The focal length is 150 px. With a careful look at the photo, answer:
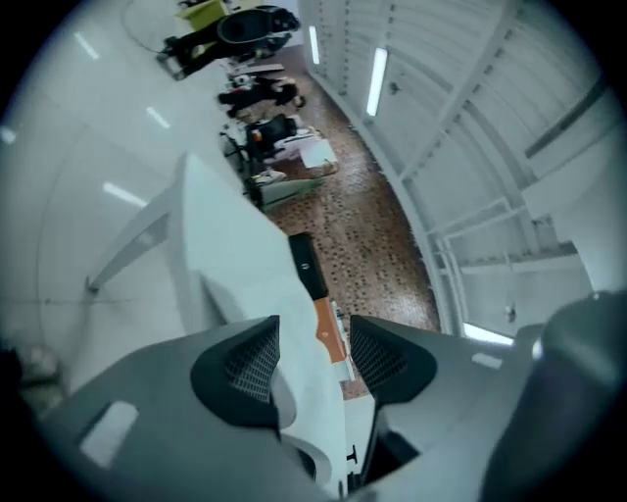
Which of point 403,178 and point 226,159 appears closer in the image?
point 226,159

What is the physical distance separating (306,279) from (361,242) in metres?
1.90

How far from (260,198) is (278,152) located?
79.4cm

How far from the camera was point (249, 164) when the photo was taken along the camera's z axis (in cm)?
237.9

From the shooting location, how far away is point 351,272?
7.084 ft

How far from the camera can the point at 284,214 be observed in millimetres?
2401

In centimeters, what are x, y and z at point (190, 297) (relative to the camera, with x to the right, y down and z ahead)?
(-10.5, 4.3, 10.0)

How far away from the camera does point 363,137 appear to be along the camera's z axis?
252.8 centimetres

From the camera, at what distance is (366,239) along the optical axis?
87.46 inches

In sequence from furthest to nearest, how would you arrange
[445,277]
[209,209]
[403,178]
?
[403,178], [445,277], [209,209]

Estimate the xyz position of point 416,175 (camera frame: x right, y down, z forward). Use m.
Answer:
(1.753, -1.217, 2.109)

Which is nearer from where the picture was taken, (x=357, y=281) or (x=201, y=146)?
(x=201, y=146)

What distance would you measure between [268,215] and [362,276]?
1814mm

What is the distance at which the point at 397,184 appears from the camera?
91.01 inches

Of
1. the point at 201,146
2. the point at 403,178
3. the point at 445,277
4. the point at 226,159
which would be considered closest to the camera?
the point at 201,146

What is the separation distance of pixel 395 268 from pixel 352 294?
0.79 m

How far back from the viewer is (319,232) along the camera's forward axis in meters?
2.30

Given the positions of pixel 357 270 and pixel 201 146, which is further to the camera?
pixel 357 270

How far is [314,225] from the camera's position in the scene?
2326mm

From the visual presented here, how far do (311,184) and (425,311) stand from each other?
266.5 centimetres

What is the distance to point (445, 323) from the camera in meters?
1.78

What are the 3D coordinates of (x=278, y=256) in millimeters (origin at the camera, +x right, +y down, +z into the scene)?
(-88, 24, 351)

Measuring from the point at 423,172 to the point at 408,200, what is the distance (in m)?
0.54
